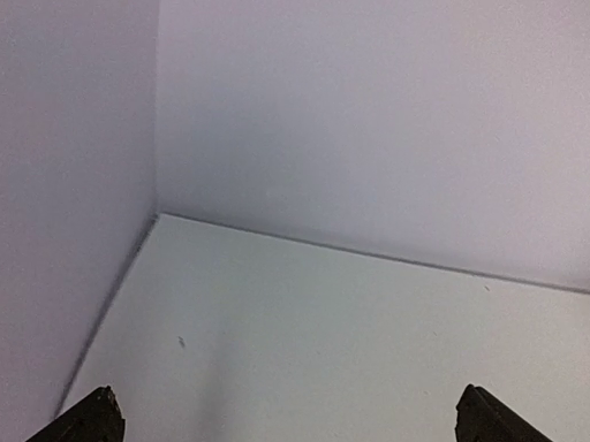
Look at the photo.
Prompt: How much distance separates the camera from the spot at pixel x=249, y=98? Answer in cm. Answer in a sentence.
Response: Along the camera's viewing axis, the spot at pixel x=249, y=98 is 44.1 cm out.

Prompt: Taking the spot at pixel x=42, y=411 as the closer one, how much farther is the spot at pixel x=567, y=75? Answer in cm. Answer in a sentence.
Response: The additional distance from the camera to the spot at pixel x=567, y=75, beyond the spot at pixel x=42, y=411, is 11.3 cm.

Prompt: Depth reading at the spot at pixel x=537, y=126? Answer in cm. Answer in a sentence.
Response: The spot at pixel x=537, y=126 lies at roughly 42.1 cm from the camera.

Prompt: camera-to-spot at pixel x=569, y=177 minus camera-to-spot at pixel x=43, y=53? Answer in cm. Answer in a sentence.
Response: The spot at pixel x=569, y=177 is more remote from the camera than the spot at pixel x=43, y=53 by 25.8 cm.

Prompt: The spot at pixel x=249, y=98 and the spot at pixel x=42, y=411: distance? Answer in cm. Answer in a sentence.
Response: The actual distance between the spot at pixel x=249, y=98 and the spot at pixel x=42, y=411 is close to 39.2 cm.

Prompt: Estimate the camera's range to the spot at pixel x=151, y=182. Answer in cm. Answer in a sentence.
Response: The distance from the camera to the spot at pixel x=151, y=182 is 49.6 cm.

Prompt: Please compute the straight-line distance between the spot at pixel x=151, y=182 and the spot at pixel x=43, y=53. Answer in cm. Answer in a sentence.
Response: Going straight from the spot at pixel x=151, y=182 to the spot at pixel x=43, y=53 covers 29.9 cm.

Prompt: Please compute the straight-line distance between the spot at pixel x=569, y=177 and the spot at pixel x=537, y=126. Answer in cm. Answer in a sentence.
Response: From the spot at pixel x=569, y=177 to the spot at pixel x=537, y=126 it is 11.0 cm.

